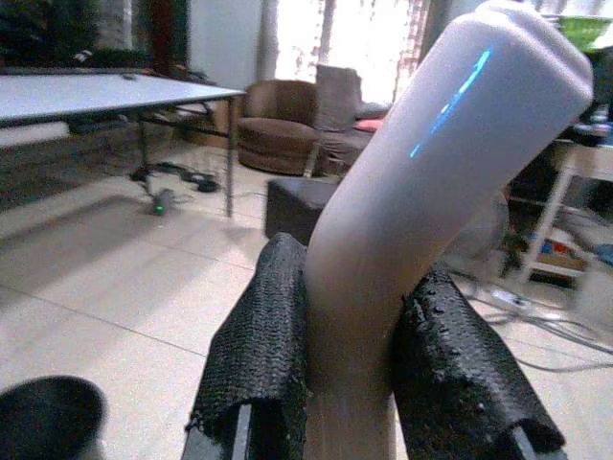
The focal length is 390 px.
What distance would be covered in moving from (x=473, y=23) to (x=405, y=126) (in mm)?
19

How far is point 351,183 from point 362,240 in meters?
0.011

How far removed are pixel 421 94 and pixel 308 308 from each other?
4.3 centimetres

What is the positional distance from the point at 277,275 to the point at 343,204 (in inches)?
0.70

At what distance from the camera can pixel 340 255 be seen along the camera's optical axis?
0.067m

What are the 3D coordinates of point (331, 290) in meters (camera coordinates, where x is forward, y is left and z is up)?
(0.069, -0.004, -0.011)

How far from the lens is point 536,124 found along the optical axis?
61 millimetres

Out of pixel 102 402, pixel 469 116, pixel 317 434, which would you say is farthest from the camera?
pixel 102 402

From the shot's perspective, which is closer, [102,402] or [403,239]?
[403,239]

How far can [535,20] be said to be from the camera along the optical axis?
6.1cm

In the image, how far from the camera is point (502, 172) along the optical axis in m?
0.064

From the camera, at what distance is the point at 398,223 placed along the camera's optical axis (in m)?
0.063

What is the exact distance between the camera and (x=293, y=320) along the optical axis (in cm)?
6.3

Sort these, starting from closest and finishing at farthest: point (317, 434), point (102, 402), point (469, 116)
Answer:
point (469, 116)
point (317, 434)
point (102, 402)

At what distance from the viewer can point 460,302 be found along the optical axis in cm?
6.9

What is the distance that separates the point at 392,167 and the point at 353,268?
18 mm

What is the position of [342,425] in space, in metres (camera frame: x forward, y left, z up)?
(0.080, -0.007, -0.041)

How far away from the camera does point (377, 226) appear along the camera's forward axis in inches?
2.52

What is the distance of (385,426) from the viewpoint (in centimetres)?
8.2

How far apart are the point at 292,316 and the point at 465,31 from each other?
5.4 centimetres

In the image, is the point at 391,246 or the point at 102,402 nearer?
the point at 391,246

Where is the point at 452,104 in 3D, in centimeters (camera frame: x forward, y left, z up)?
(6.0, -2.3, 1.9)
